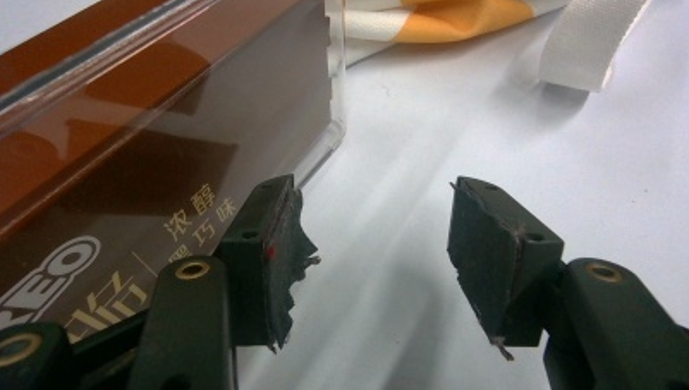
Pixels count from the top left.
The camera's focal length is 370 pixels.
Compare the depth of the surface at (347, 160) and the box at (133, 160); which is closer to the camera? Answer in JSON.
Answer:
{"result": "box at (133, 160)"}
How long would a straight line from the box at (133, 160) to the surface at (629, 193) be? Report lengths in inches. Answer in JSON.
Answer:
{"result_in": 6.3}
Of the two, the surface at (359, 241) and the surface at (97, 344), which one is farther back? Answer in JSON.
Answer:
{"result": "surface at (359, 241)"}
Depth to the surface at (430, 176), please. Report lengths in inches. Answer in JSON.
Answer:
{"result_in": 5.6}
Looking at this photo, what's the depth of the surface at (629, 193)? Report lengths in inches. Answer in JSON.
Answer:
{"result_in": 5.4}
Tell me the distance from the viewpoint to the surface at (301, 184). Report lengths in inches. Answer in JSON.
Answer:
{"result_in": 5.5}
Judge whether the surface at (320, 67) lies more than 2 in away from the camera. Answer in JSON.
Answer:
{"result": true}
